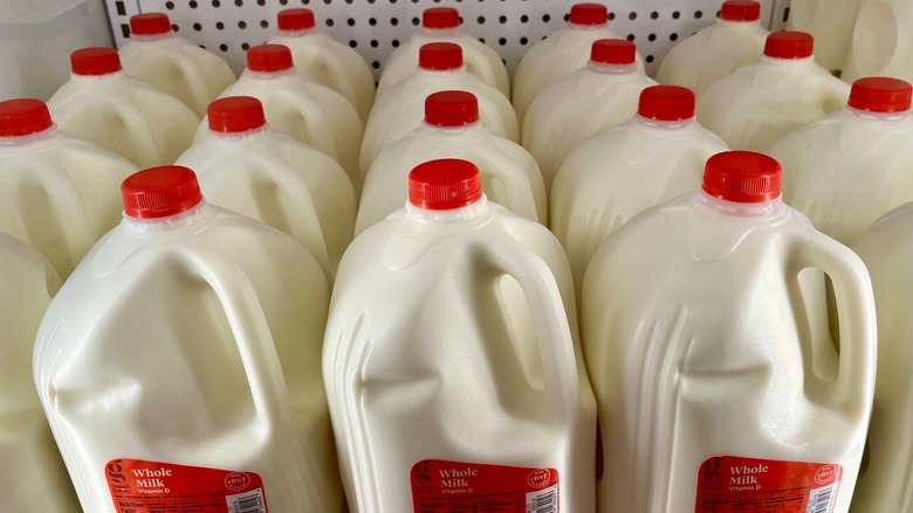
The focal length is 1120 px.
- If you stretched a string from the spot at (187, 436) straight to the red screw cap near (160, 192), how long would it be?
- Best guess: 12.6 cm.
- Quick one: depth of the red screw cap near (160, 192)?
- I'd estimate 57.0 cm.
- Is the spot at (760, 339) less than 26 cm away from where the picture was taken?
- No.
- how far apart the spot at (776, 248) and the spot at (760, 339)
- I'd say 4.5 cm.
